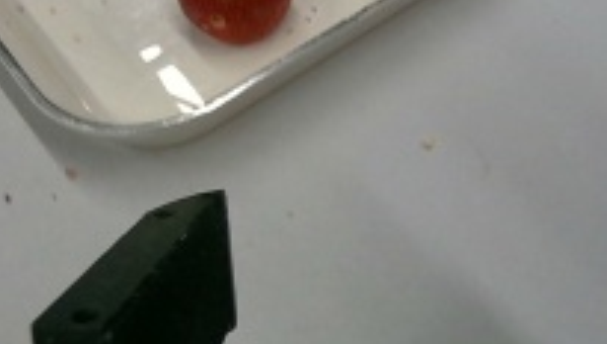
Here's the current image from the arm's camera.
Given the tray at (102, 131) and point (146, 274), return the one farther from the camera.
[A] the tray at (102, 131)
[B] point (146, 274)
A

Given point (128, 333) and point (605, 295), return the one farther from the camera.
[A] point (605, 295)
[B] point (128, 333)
A

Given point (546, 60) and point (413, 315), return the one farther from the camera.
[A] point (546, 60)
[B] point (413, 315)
A

